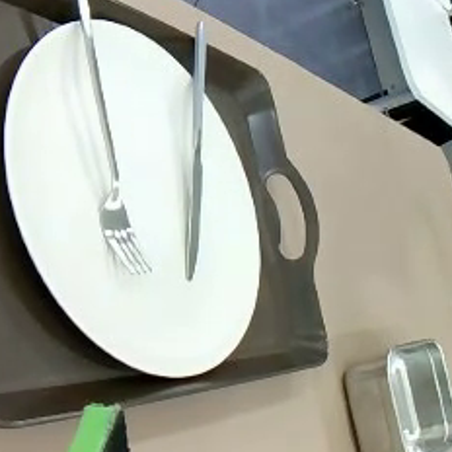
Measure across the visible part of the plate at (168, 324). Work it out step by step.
True size ≈ 25.1 cm
Edges: (61, 25), (200, 373)
Size in the image = √((200 − 61)² + (373 − 25)²) = 375 px
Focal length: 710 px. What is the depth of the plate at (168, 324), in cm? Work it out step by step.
Distance = focal length × true size / size in the image = 710 × 25.1 / 375 = 47.5 cm
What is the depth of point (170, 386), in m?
0.454
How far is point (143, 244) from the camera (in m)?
0.472
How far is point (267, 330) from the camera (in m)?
0.595
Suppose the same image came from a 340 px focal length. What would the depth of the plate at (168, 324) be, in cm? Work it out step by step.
Distance = focal length × true size / size in the image = 340 × 25.1 / 375 = 22.8 cm
